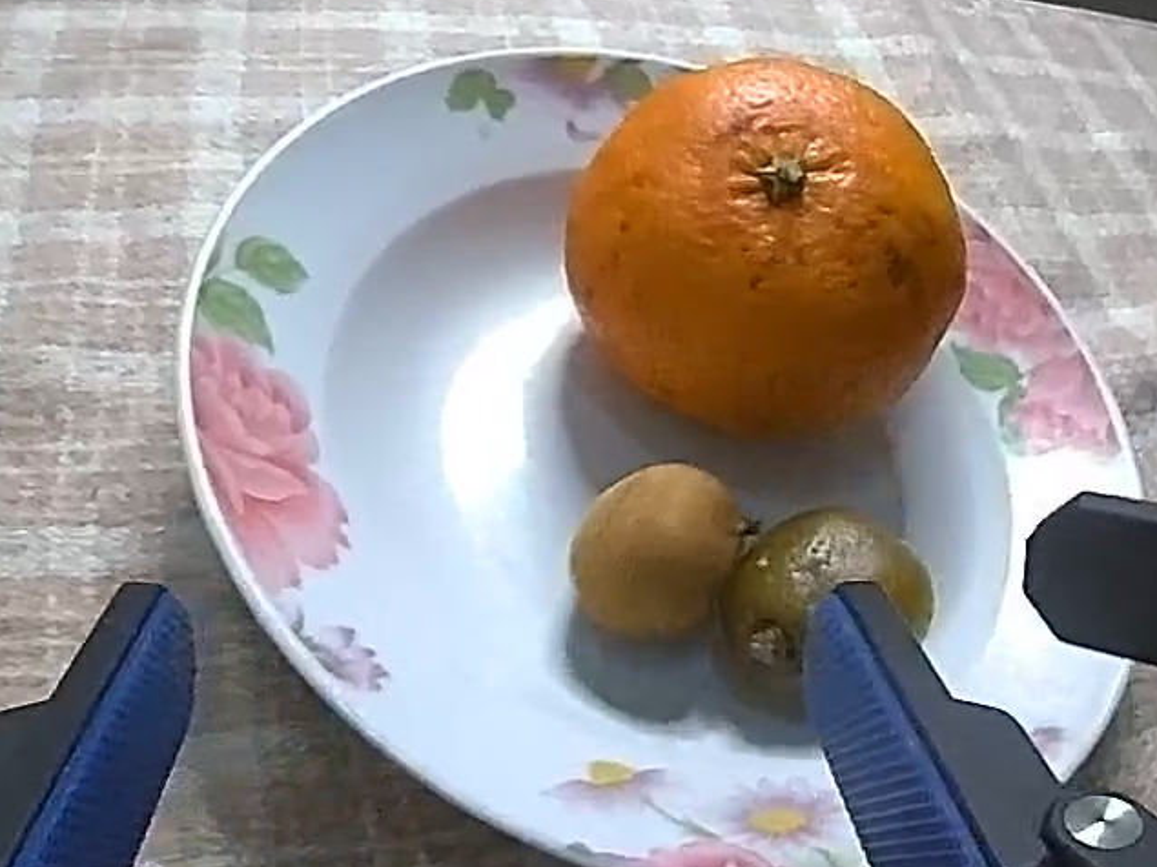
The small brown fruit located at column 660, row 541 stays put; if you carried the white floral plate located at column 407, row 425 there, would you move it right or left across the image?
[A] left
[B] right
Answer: [B]
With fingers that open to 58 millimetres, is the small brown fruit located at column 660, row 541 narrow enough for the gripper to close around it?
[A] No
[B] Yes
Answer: [B]
